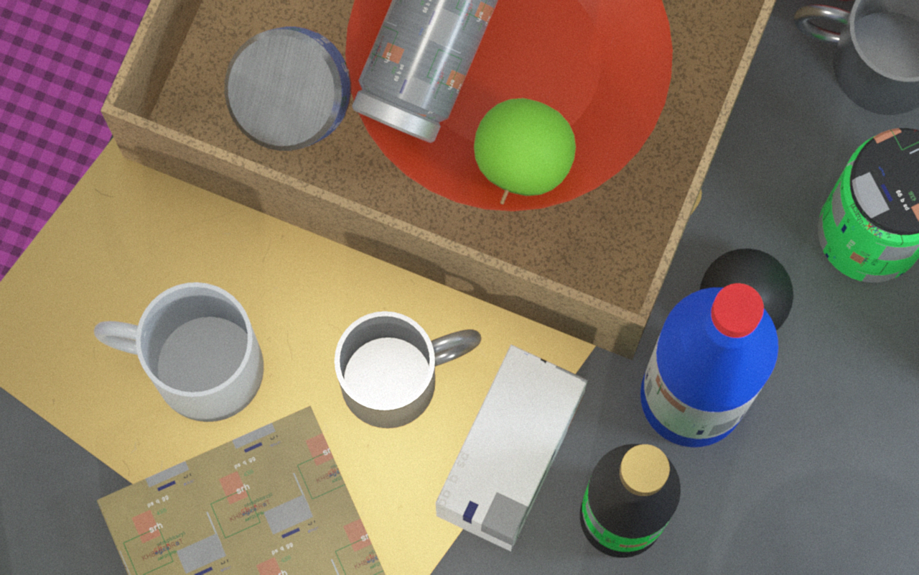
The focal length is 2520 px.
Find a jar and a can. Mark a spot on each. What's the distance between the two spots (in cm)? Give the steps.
Jar: at (421, 62), depth ≈ 170.5 cm
Can: at (287, 88), depth ≈ 174.7 cm
Gap in the image plane ≈ 9.5 cm
Depth gap = 174.7 - 170.5 = 4.2 cm
Total distance = sqrt(gap in the image plane^2 + depth gap^2) = sqrt(9.5^2 + 4.2^2) = 10.4 cm
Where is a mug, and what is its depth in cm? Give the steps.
Location: (393, 366)
Edge pixels: (353, 322), (434, 388)
Apparent span = sqrt((434 - 353)^2 + (388 - 322)^2) = 104 px
Actual span ≈ 7.2 cm
Distance = focal length * actual span / apparent span = 2520 * 7.2 / 104 = 174.5 cm
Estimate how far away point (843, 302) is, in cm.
182.1
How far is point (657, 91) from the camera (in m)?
1.78
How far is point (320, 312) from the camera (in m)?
1.82
